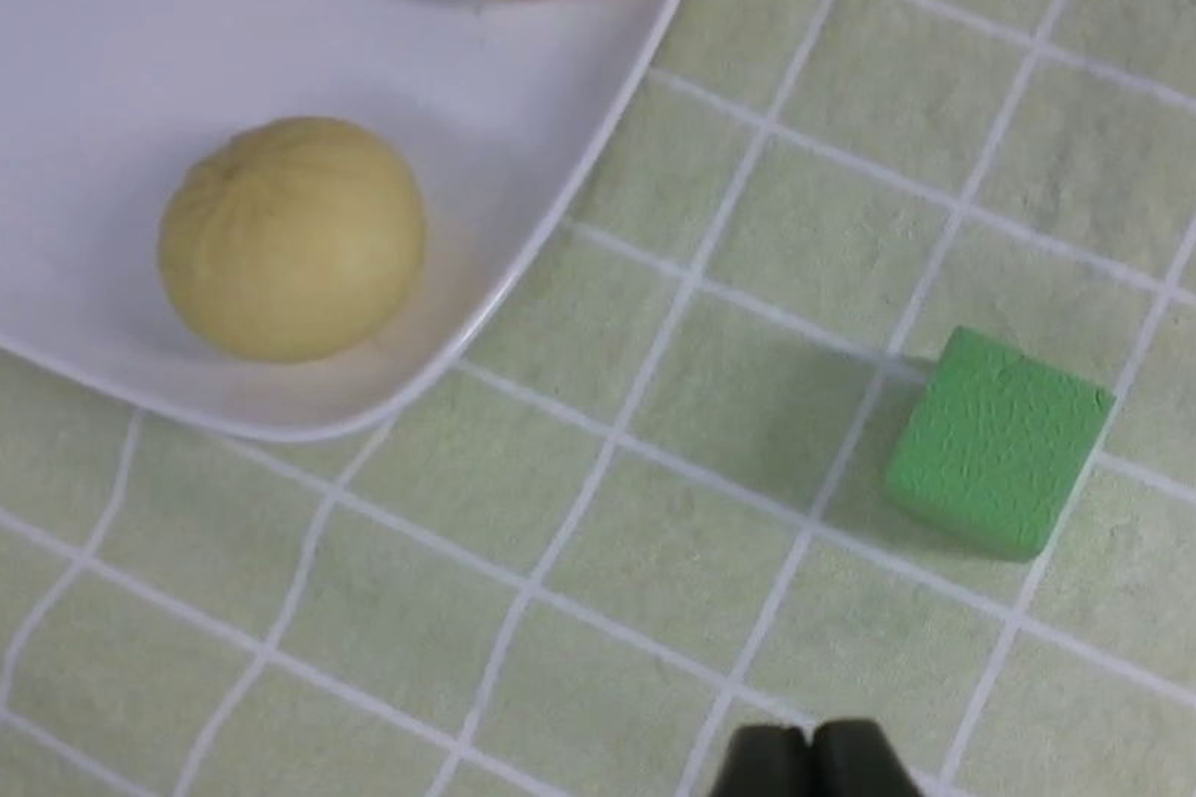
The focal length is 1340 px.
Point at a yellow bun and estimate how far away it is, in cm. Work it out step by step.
Position in the image: (292, 237)
Edges: (163, 282), (421, 202)
Size in pixels = sqrt((421 - 163)**2 + (282 - 202)**2) = 270 px
Actual size ~ 5.5 cm
Depth = focal length * actual size / size in pixels = 1340 * 5.5 / 270 = 27.3 cm
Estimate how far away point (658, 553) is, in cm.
29.9
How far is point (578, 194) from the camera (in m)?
0.315
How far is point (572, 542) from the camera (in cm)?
30.1
